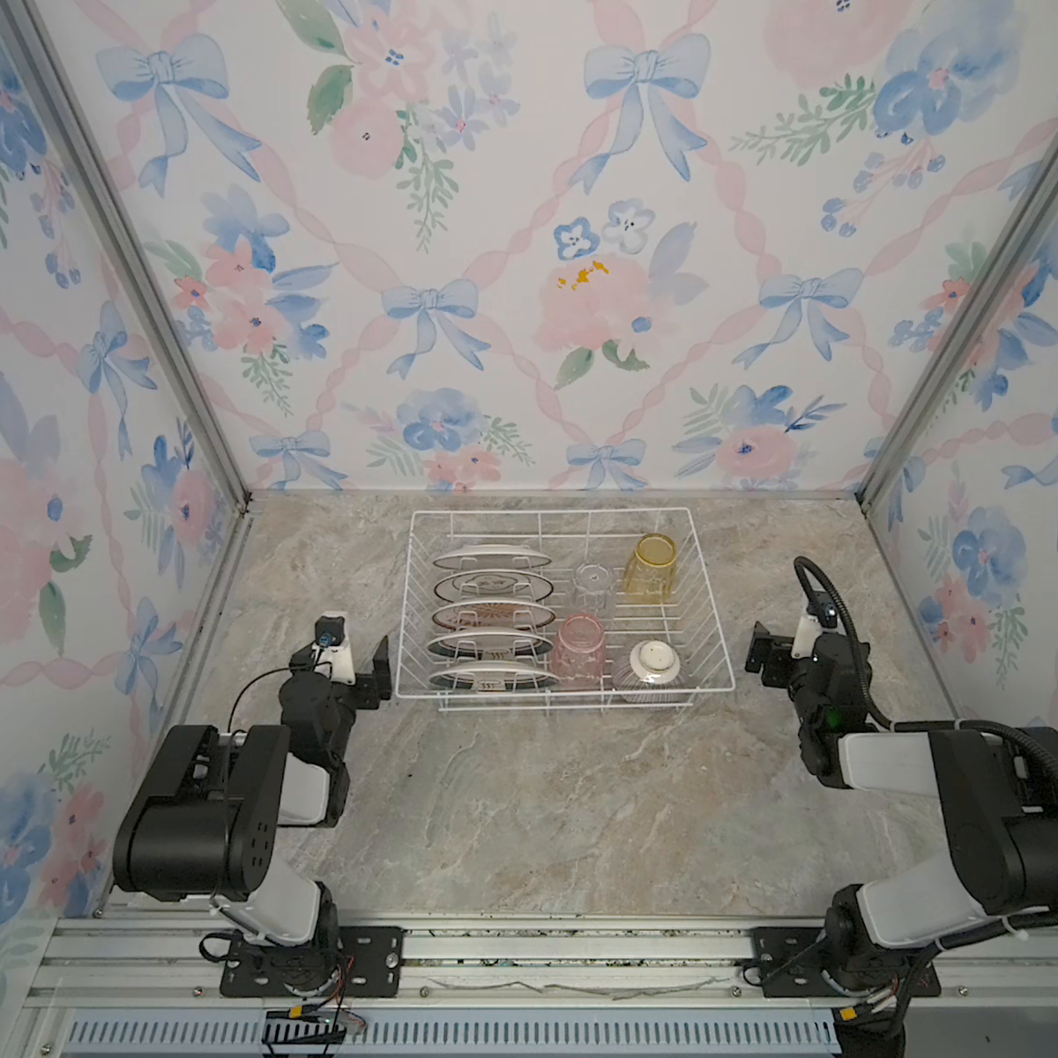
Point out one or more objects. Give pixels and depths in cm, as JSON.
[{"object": "white wire dish rack", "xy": [576, 610], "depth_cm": 99.1}, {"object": "small white bowl", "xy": [653, 662], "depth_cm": 92.2}, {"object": "yellow plastic cup", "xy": [648, 578], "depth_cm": 100.5}, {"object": "clear plastic cup", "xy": [592, 582], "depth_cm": 96.6}, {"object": "pink plastic cup", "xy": [578, 654], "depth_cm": 90.0}]
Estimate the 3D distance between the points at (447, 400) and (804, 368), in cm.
58.5
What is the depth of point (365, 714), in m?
0.954
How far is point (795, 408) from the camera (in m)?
1.128
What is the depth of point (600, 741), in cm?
92.9
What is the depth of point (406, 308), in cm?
98.8
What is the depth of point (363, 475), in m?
1.231
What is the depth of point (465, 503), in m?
1.218
